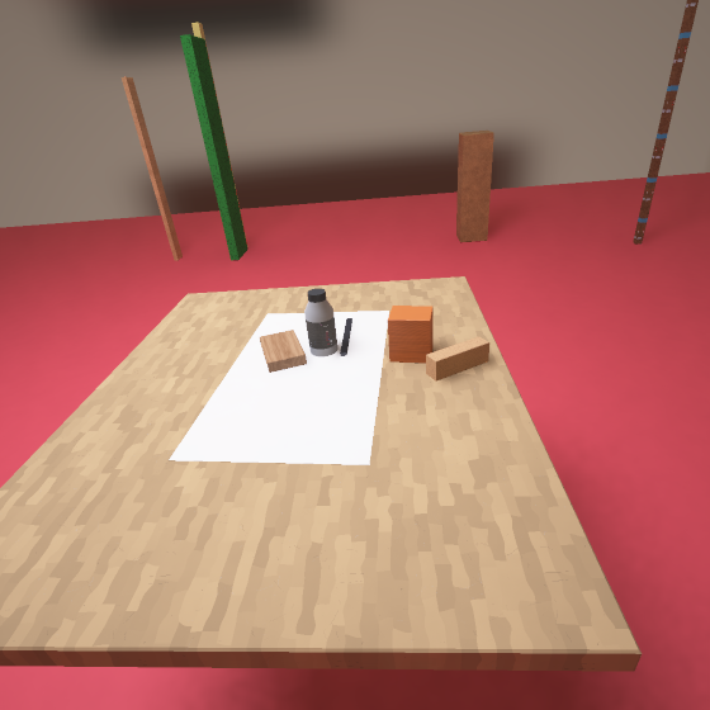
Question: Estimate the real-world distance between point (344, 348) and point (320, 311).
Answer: 8.4 cm

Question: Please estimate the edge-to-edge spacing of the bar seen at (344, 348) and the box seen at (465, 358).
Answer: 14.5 cm

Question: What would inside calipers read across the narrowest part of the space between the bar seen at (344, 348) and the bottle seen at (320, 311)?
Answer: 0.7 cm

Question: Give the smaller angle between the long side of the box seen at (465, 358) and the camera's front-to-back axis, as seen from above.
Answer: 66°

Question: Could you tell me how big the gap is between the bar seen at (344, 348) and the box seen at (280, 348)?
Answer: 5.9 cm

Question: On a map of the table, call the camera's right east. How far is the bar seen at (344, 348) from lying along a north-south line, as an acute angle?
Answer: 7°

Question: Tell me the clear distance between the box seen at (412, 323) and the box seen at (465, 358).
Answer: 2.2 cm

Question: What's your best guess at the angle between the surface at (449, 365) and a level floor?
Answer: 90°

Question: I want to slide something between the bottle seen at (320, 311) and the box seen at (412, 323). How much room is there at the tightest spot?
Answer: 9.7 cm

